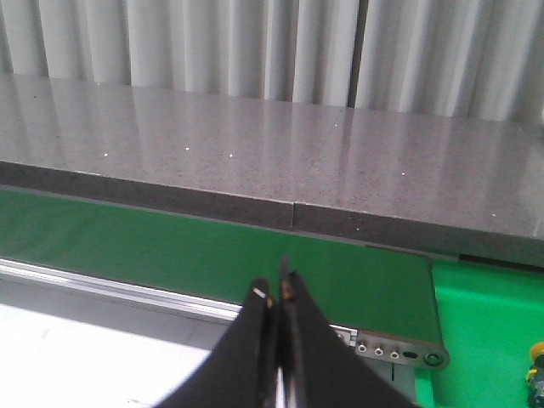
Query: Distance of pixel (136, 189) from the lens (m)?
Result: ~0.639 m
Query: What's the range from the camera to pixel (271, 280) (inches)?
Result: ~17.9 in
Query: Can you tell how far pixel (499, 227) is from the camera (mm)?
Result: ~542 mm
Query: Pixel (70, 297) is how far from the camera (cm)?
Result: ~52.7 cm
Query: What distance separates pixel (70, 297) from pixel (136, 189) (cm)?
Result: ~18.3 cm
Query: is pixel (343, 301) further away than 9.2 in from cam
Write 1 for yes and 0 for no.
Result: 1
